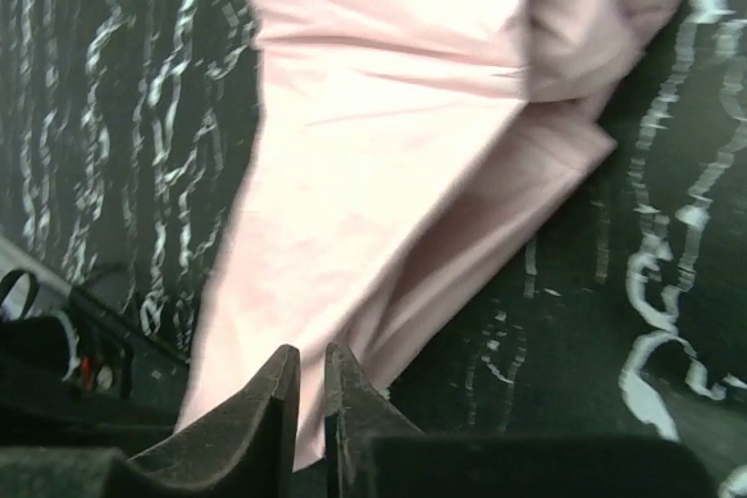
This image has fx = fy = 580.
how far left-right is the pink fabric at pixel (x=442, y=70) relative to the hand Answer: Right: 4.0 cm.
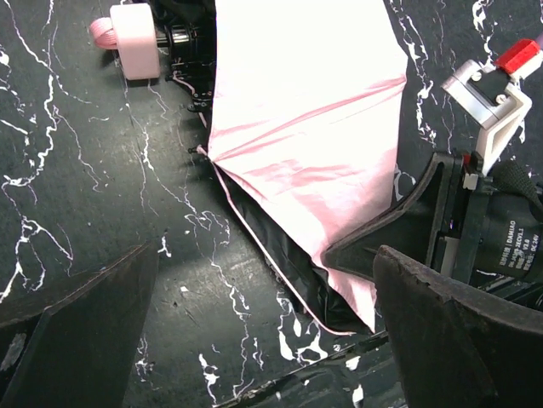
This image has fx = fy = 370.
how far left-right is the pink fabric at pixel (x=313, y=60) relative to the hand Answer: Right: 2.9 cm.
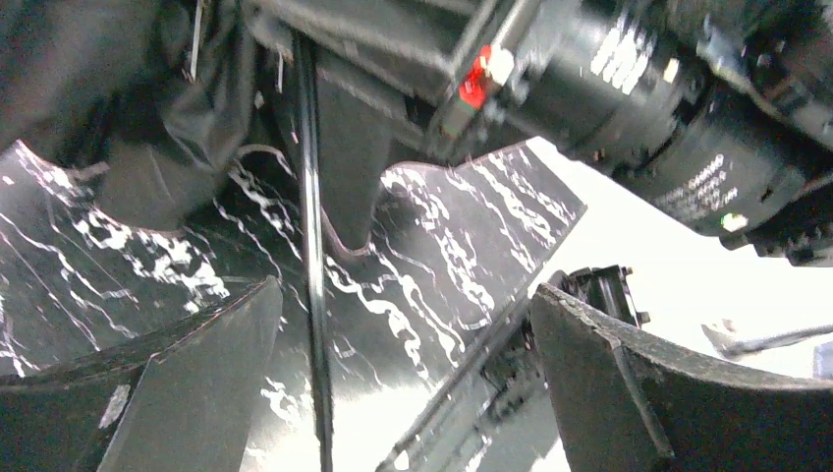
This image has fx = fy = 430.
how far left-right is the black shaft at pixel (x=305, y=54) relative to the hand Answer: Left: 3.7 cm.
